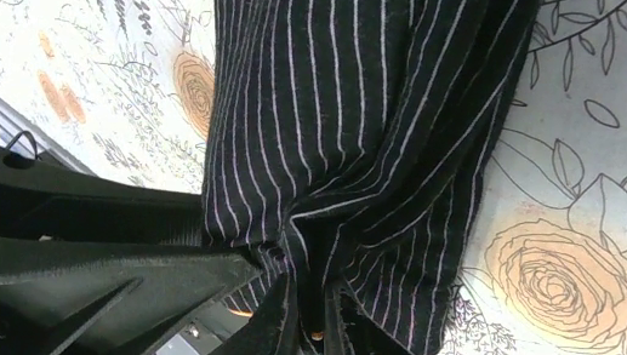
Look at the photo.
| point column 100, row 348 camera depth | 17 cm |
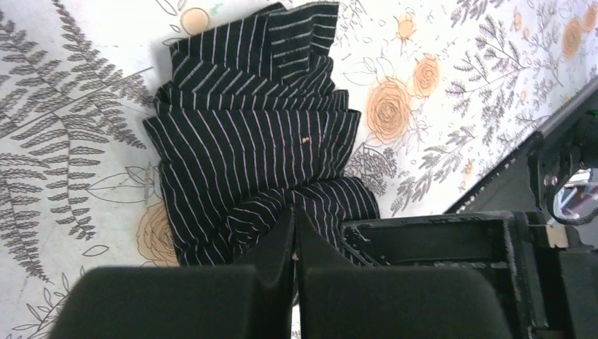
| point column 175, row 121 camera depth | 13 cm |
